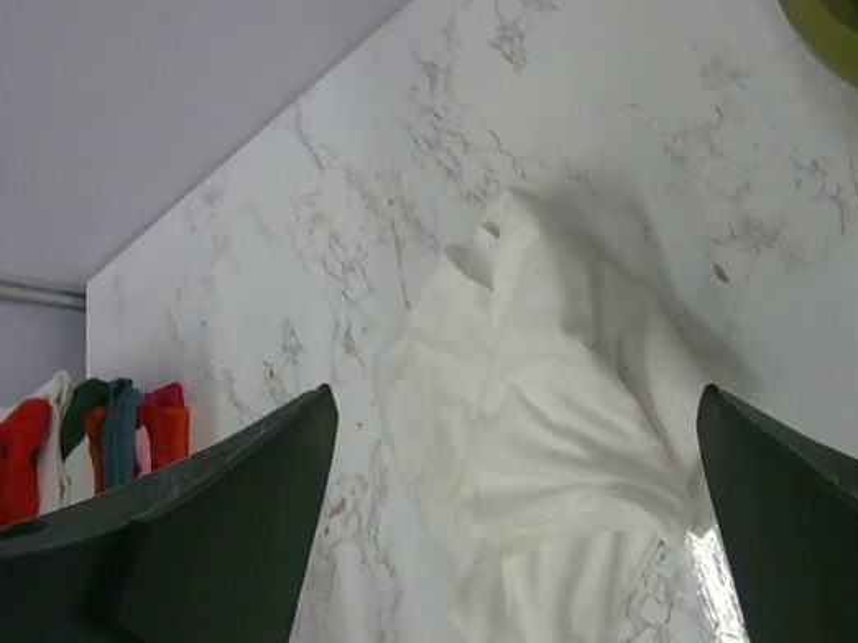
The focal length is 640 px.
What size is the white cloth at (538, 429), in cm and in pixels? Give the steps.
Actual size ~ 20.2 cm
Opposite edges: (446, 545), (648, 291)
Apparent size = sqrt((648 - 446)**2 + (545 - 291)**2) = 325 px
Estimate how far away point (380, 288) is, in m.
0.53
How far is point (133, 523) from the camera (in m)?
0.08
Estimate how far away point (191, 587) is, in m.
0.09
